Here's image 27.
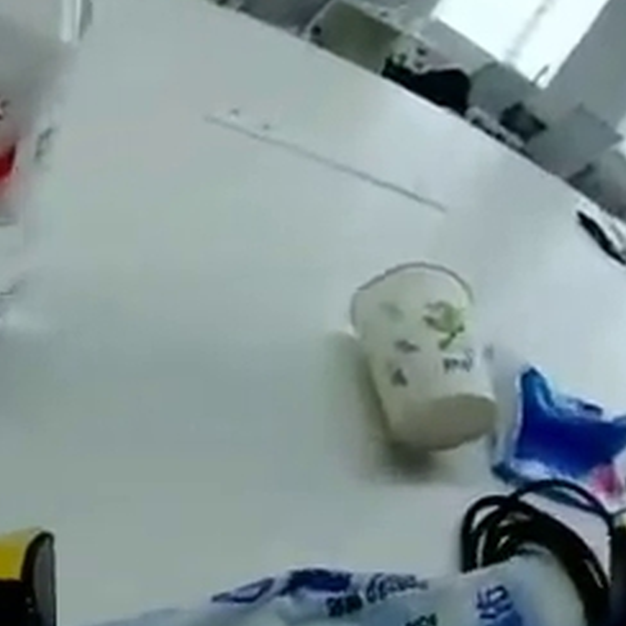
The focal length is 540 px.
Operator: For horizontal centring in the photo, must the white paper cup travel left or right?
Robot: Left
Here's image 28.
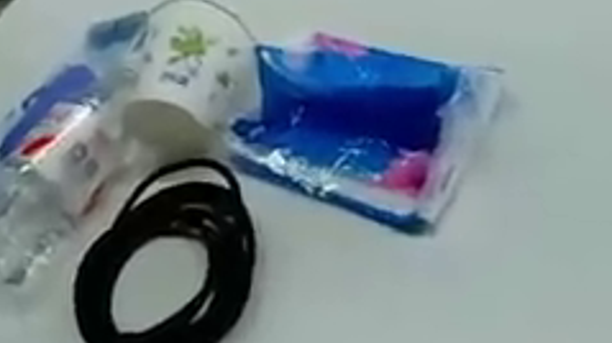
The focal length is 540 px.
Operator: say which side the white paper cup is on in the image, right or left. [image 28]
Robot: Left
